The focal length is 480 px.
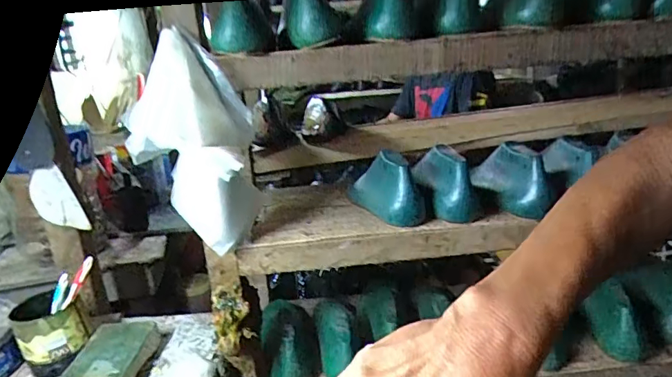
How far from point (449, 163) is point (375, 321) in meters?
0.304

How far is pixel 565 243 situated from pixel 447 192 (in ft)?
1.156

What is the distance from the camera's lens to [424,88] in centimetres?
153.2

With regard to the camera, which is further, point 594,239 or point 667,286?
point 667,286

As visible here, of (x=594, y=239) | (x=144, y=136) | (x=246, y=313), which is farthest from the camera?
(x=246, y=313)

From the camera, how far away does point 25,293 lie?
3.047ft

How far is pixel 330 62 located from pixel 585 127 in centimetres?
57.7

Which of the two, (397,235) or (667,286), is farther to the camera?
(667,286)

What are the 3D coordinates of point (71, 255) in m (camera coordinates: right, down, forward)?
(-0.431, 0.110, 0.776)

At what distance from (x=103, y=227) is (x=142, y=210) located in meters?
0.094

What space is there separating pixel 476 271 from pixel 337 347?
403mm

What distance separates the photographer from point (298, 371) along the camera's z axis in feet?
2.373

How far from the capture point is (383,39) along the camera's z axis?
62.4cm

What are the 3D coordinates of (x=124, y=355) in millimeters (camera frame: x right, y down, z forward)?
(-288, 227, 647)

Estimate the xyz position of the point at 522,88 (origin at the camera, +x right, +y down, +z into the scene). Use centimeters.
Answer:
(65.2, -35.0, 166.7)

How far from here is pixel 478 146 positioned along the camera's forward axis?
89.0cm

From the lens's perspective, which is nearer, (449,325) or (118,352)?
(449,325)

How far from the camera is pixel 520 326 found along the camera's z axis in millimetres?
277

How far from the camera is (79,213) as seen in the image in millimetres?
757

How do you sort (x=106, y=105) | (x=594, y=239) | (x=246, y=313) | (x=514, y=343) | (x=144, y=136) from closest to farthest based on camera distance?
(x=514, y=343) → (x=594, y=239) → (x=144, y=136) → (x=246, y=313) → (x=106, y=105)

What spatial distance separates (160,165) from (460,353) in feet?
3.951

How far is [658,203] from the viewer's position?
1.077ft

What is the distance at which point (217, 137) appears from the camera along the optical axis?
575 millimetres
